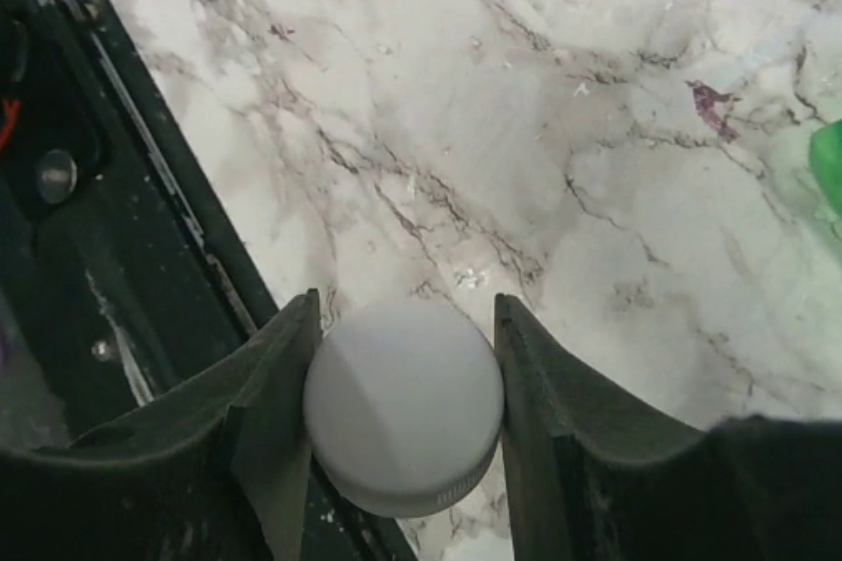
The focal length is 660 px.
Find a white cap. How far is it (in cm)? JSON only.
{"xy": [403, 383], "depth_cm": 12.2}
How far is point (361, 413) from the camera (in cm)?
11.8
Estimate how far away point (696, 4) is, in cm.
25.3
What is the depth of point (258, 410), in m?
0.10
